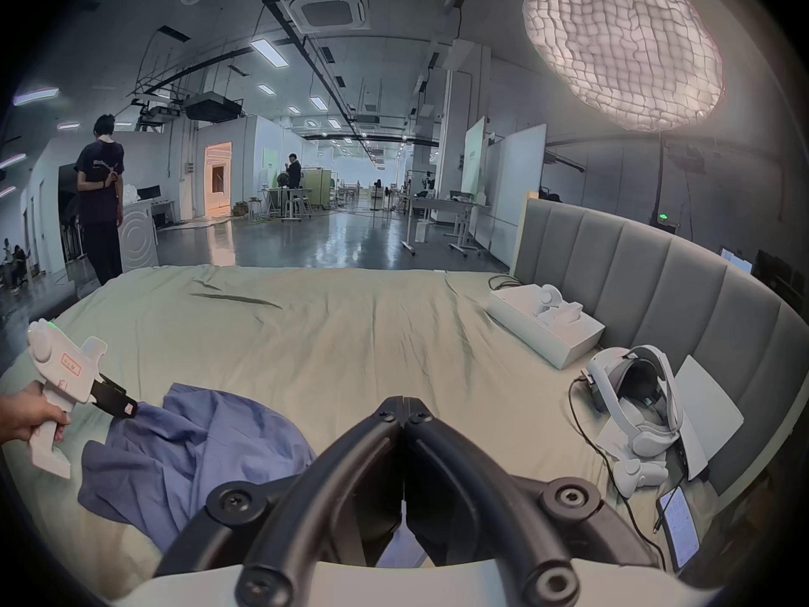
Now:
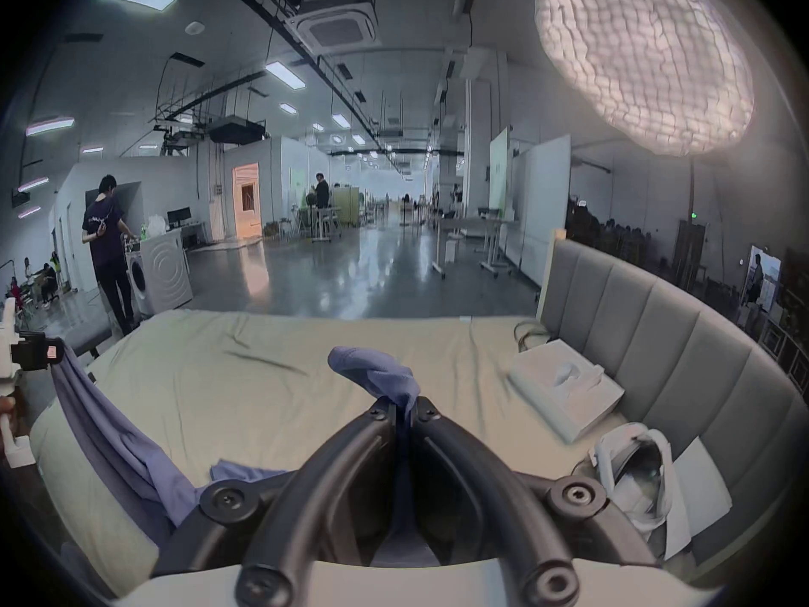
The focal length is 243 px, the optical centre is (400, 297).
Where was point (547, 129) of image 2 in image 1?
[523, 124]
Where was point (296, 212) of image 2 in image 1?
[267, 192]
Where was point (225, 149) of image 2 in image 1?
[200, 127]
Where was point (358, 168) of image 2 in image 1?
[331, 155]
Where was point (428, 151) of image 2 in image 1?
[403, 140]
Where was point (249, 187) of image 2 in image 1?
[220, 168]
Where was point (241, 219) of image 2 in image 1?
[210, 200]
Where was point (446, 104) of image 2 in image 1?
[425, 94]
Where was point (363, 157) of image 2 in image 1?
[337, 144]
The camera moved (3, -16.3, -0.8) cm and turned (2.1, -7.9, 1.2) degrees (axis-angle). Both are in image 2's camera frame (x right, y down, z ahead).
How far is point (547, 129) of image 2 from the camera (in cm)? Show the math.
In image 1: (523, 124)
Lens distortion: too large to triangulate
Estimated depth ≈ 442.8 cm
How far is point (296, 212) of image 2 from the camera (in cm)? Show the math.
In image 1: (267, 192)
Lens distortion: too large to triangulate
Estimated depth ≈ 618.0 cm
